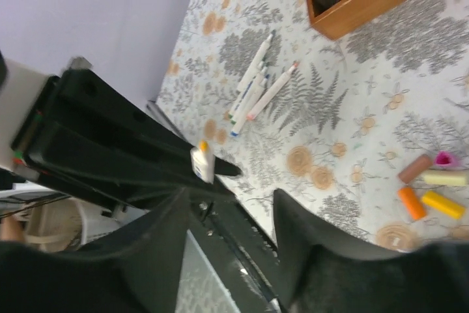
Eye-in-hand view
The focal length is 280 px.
Suppose an object were set at the exact midpoint of the pen at [284, 77] and the brownish cap at [422, 163]. Would it show up right of the pen at [284, 77] in the image?
yes
If fog creeps into the image from the bottom edge, which of the pen at [284, 77] or the brownish cap at [422, 163] is swallowed first?
the brownish cap
If the brownish cap at [422, 163] and the pen at [284, 77] swapped places, would the brownish cap at [422, 163] look bigger to the camera afterward?
no
If the brownish cap at [422, 163] tows the pen at [284, 77] behind it, which way is the pair heading in the image, left or right?
right
Is it true that the pen at [284, 77] is closer to the camera than the brownish cap at [422, 163]?
no
